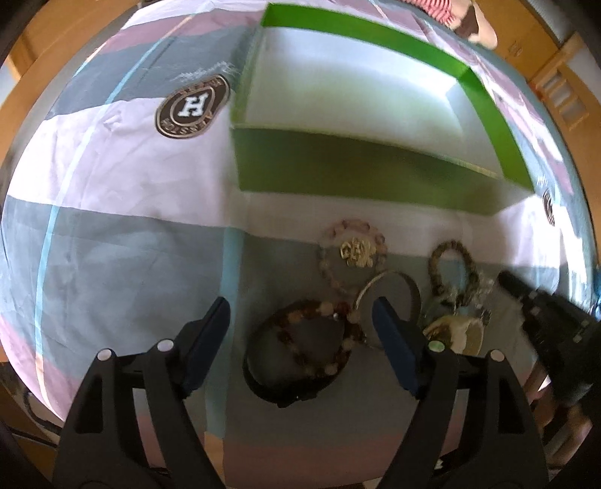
**depth check: the spot at pixel 130,143 vs the spot at pixel 438,87, which is farther**
the spot at pixel 438,87

**Please determine whether the spot at pixel 225,112 is closer to the camera than the spot at pixel 198,258. Yes or no?**
no

**I'd like to know how much farther the spot at pixel 473,259 is than the spot at pixel 234,377 from where the camera is. Report lengths in centimeters. Round it.**
5 centimeters

**Find the real distance, not the image one, between the spot at pixel 438,87 and the spot at pixel 473,259. Report lengths in centimeters. Round it.**
25 centimeters

**Give me the range from the camera to the spot at pixel 110,202. Report lengths in centimeters. Round it.**
14 centimeters

